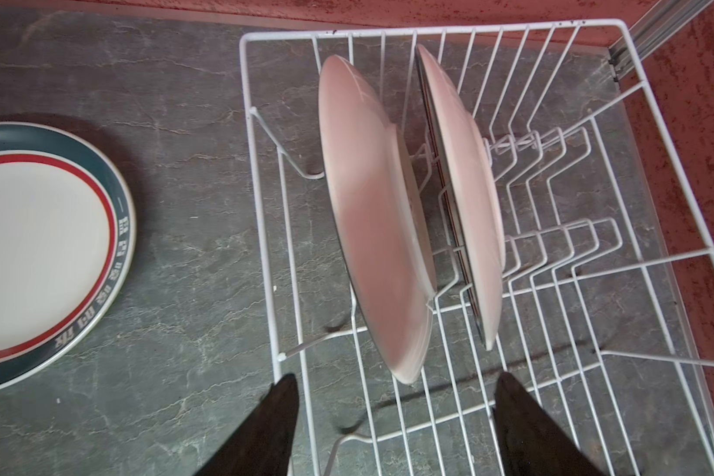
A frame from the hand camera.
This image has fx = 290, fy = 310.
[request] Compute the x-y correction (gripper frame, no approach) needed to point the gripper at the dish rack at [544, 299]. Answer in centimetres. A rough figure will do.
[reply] right 16 and down 12
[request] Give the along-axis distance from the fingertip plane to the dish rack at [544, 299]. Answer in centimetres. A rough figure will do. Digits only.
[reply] 18
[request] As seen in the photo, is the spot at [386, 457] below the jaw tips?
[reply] Yes
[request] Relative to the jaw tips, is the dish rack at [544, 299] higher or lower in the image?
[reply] Higher
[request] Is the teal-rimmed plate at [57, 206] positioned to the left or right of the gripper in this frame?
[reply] left
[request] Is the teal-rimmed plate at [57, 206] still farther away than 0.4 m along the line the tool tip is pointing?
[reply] No
